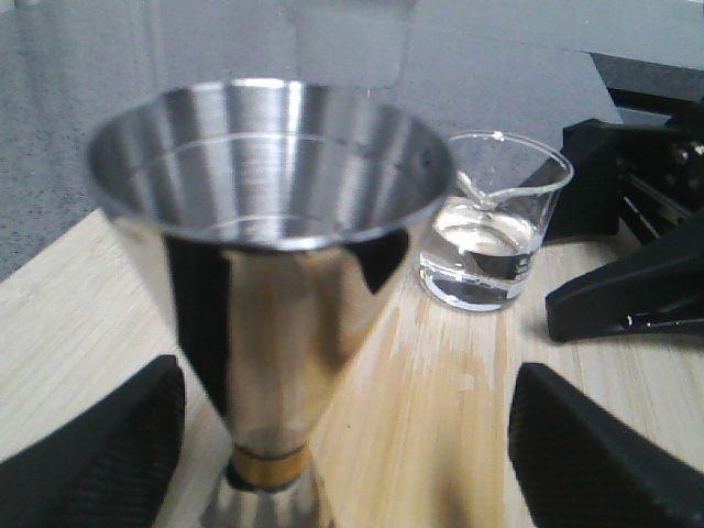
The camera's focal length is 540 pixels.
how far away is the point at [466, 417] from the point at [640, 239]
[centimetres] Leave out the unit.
14.3
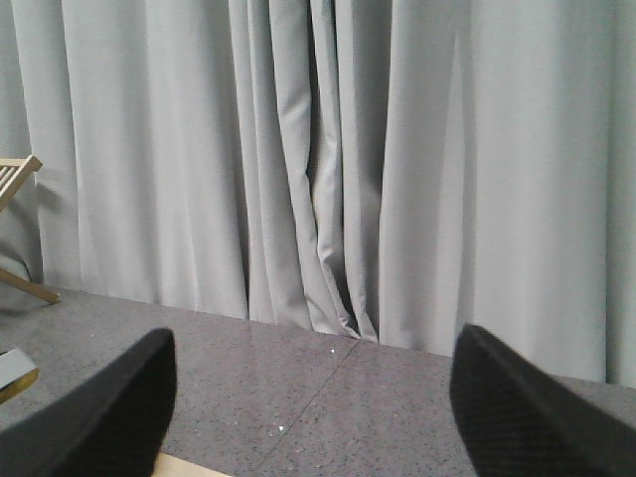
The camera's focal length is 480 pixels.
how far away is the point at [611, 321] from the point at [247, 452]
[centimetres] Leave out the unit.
45.8
